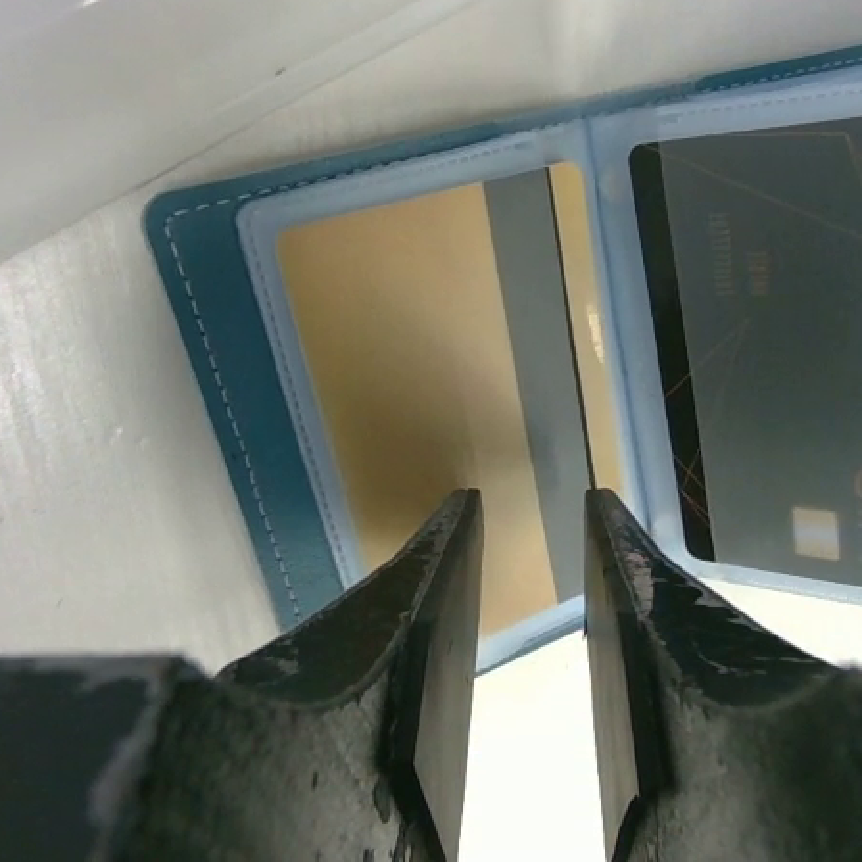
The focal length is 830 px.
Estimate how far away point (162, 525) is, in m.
0.14
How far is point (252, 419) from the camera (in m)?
0.14
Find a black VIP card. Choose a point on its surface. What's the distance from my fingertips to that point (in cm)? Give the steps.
Where the fingertips would meet: at (530, 507), depth ≈ 14.9 cm
Black VIP card: at (807, 233), depth ≈ 13.3 cm
Forward = object depth - fingertip depth = 13.3 - 14.9 = -1.6 cm
Right of the fingertips ≈ 4.5 cm
Down from the fingertips ≈ -4.6 cm
Distance = √(forward² + right² + down²) = √((-1.6)² + 4.5² + (-4.6)²) = 6.6 cm
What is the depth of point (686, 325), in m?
0.16
